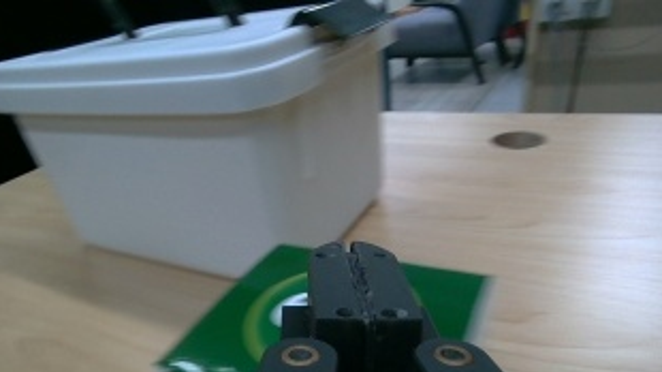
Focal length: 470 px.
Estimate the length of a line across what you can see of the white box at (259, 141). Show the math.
True span ≈ 24.1 cm
Edges: (45, 170), (378, 126)
Span in the image = √((378 − 45)² + (170 − 126)²) = 336 px
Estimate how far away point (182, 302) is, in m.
0.299
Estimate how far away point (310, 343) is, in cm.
7.6
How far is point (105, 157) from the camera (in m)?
0.288
